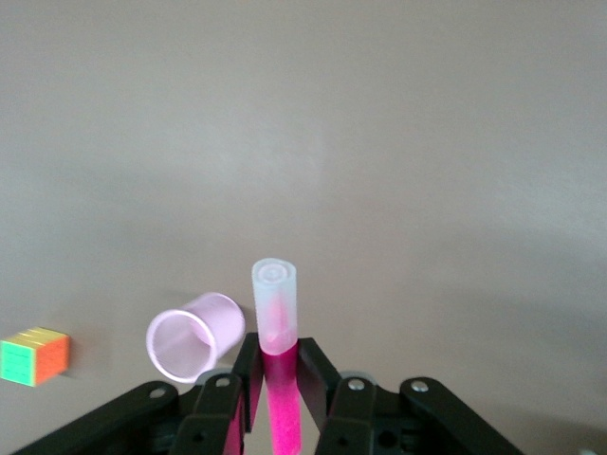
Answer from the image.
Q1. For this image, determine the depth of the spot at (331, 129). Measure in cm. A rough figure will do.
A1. Estimated at 47 cm.

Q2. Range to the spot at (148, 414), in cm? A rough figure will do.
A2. I'd estimate 10 cm.

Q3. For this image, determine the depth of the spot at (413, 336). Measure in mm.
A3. About 477 mm from the camera.

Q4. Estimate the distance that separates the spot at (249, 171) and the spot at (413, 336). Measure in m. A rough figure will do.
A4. Straight line: 0.31 m.

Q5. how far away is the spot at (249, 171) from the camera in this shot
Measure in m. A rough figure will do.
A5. Roughly 0.50 m.

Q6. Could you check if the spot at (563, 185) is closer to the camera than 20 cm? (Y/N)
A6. N

